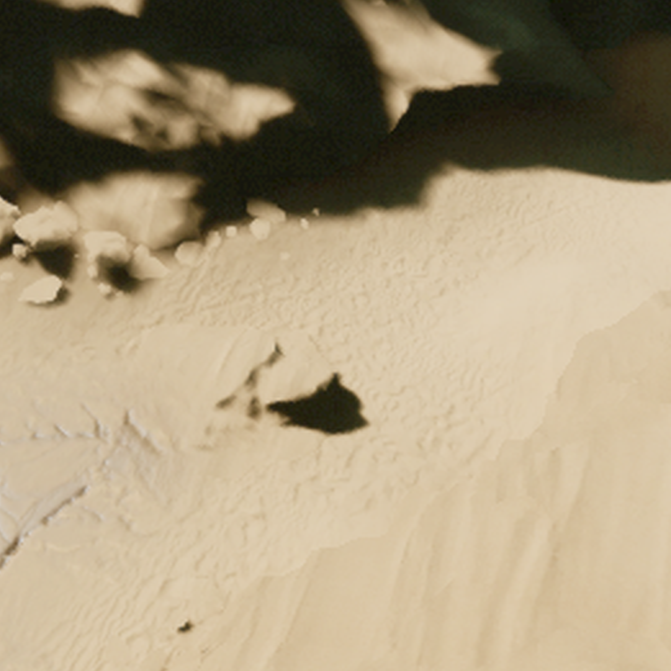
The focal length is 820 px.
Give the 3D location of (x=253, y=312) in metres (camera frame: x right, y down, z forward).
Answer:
(-2.15, -0.73, 21.34)

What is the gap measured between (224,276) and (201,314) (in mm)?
1431

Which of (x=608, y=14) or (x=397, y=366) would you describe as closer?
(x=397, y=366)

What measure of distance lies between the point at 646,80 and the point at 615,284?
11.5m

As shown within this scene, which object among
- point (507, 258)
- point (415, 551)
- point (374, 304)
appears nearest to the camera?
point (415, 551)

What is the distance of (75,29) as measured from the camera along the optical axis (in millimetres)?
21147

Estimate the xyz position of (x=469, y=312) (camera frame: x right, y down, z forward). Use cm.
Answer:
(355, -75, 2205)

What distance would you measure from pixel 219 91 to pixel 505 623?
16926mm

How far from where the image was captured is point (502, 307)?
21.9 metres

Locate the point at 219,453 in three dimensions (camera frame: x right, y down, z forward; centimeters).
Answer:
(-248, 239, 1789)

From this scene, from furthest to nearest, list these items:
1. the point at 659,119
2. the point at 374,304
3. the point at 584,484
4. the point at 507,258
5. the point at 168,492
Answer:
1. the point at 659,119
2. the point at 507,258
3. the point at 374,304
4. the point at 168,492
5. the point at 584,484

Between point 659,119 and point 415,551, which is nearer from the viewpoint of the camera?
point 415,551

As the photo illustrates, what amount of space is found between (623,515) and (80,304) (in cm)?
1436

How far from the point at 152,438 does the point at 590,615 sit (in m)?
10.8

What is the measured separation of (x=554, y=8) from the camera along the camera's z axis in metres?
31.5

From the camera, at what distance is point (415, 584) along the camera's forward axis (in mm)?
14122

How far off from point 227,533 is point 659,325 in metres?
10.5

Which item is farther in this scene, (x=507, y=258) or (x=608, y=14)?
(x=608, y=14)

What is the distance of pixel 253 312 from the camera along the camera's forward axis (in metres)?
21.3

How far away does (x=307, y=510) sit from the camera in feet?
56.9

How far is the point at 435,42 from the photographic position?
25465 millimetres

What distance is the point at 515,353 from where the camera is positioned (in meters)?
20.6

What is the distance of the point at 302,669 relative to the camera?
13326 millimetres
